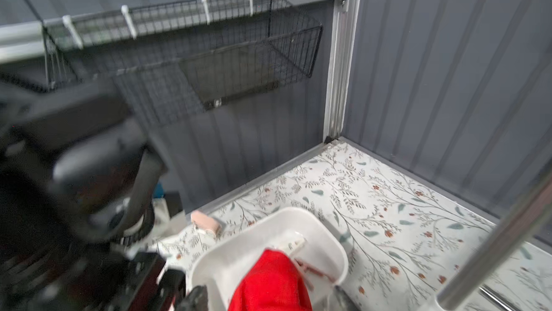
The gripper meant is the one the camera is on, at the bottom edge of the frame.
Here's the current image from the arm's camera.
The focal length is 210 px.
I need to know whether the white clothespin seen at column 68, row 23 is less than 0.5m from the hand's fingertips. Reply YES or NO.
YES
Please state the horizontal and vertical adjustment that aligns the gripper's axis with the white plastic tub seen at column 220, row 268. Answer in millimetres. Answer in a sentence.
The in-plane displacement from the gripper axis to the white plastic tub seen at column 220, row 268 amounts to 92mm left and 225mm down.
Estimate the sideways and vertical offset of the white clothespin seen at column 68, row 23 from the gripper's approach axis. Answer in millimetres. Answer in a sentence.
In the gripper frame, pointing the fingers straight at the white clothespin seen at column 68, row 23 calls for a shift of 283mm left and 137mm up.
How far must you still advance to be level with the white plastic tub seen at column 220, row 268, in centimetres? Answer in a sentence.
Ignoring sideways offset, the white plastic tub seen at column 220, row 268 is ahead of the fingertips along the gripper's axis by 21.6cm.
